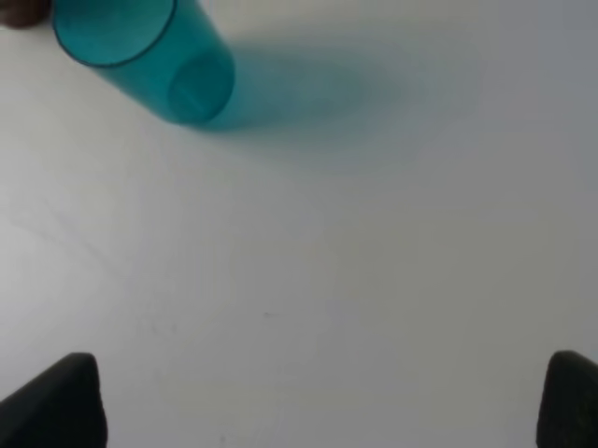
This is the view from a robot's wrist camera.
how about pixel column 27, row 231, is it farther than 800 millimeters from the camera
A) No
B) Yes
A)
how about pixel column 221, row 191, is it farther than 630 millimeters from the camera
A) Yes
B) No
B)
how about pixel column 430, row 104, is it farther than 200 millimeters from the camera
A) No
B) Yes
B)
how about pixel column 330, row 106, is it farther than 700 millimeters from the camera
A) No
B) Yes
A)
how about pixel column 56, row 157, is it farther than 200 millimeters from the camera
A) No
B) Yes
B)
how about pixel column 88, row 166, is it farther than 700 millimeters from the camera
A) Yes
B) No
B)
